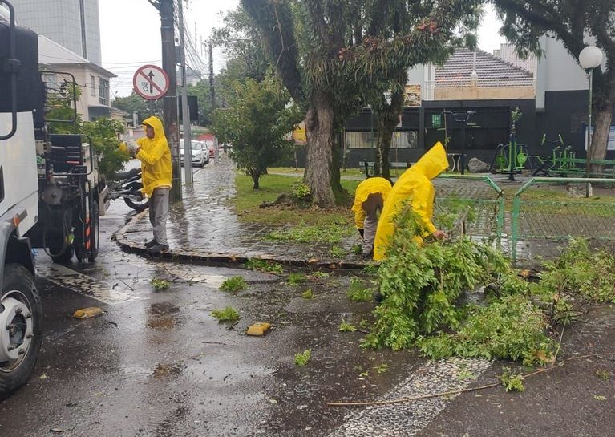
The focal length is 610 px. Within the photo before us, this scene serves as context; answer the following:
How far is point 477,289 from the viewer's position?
20.3ft

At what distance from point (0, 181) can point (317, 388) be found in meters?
2.49

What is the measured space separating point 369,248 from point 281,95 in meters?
8.96

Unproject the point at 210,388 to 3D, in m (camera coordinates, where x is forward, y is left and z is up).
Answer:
(4.25, 0.68, -1.18)

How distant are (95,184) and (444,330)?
17.7 feet

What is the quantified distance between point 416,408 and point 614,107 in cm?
1831

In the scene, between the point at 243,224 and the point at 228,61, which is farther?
the point at 228,61

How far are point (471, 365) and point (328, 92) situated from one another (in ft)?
27.5

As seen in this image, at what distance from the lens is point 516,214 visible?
8.05 meters

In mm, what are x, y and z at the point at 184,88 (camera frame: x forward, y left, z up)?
(20500, 4126, 4369)

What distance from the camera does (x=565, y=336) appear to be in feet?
17.0

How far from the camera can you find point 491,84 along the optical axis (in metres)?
29.6

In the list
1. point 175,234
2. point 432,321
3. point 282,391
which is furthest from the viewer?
point 175,234

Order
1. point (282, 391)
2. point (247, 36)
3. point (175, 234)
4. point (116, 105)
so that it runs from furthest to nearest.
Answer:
point (116, 105) → point (247, 36) → point (175, 234) → point (282, 391)

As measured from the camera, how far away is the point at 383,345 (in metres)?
5.00

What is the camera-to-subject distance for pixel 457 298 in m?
5.56

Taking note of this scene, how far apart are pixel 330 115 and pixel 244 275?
18.5 ft

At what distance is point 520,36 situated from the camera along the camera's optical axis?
19422 mm

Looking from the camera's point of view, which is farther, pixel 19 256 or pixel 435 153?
pixel 435 153

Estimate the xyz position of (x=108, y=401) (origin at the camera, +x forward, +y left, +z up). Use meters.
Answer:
(4.05, 1.32, -1.21)

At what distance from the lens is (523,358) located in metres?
4.59

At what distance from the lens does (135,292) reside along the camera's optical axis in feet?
22.7

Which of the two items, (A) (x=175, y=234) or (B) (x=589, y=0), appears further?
(B) (x=589, y=0)
